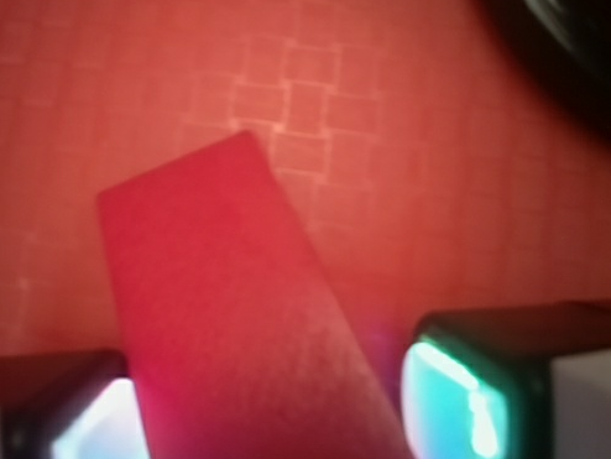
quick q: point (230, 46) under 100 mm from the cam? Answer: Yes.
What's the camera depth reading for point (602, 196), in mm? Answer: 75 mm.
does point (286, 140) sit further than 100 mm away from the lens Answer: No.
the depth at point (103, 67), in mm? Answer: 73 mm.
